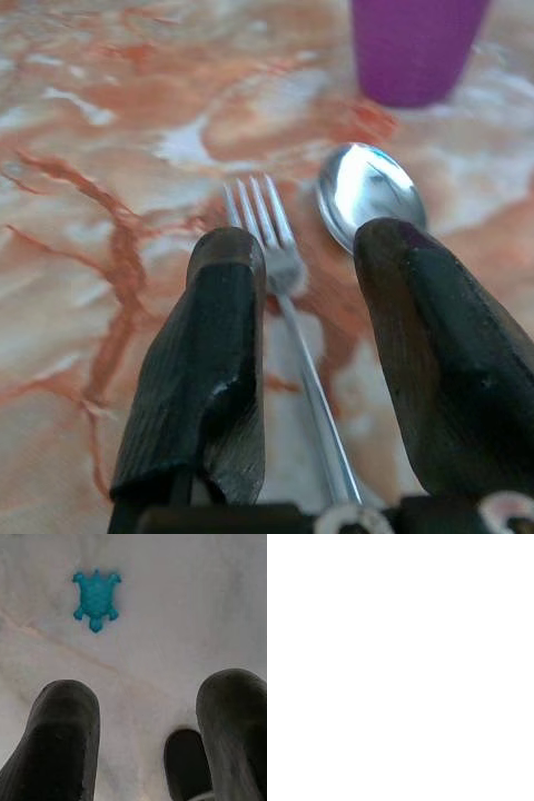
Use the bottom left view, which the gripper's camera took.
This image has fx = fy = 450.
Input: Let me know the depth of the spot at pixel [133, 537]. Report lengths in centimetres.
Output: ~68.2cm
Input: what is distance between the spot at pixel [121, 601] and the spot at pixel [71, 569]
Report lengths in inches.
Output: ~3.5in
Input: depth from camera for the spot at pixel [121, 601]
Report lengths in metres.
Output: ~0.673m
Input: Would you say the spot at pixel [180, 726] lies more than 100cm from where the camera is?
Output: nope
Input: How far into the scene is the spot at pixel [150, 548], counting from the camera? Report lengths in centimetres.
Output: ~68.0cm
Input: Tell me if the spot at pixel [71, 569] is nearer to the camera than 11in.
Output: nope
